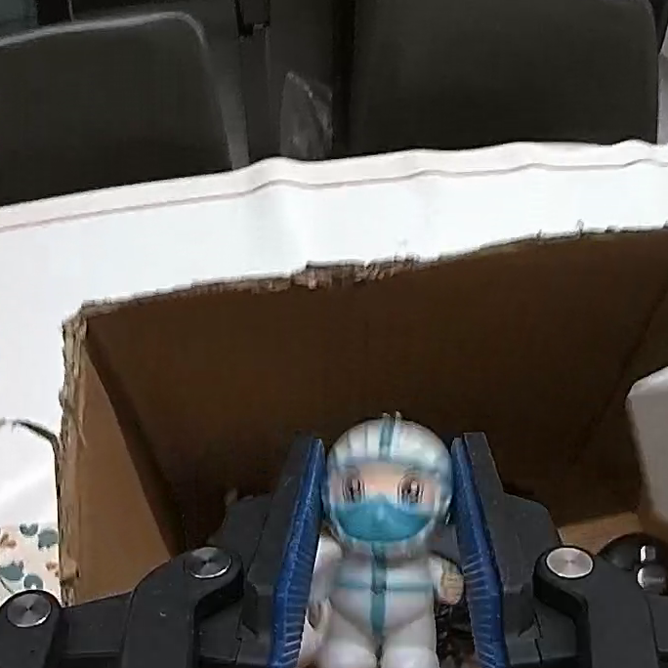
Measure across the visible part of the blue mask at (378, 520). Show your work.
True span ≈ 1.6 cm
Edge pixels: (335, 522), (430, 518)
Apparent span = √((430 − 335)² + (522 − 518)²) = 95 px
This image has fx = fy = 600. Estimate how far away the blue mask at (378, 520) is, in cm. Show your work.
Distance from the camera = focal length × true span / apparent span = 600 × 1.6 / 95 = 10.1 cm
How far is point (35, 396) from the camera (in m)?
0.314
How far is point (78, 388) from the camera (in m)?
0.149
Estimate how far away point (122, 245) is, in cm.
41.2
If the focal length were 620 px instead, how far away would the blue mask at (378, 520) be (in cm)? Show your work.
Distance from the camera = focal length × true span / apparent span = 620 × 1.6 / 95 = 10.4 cm
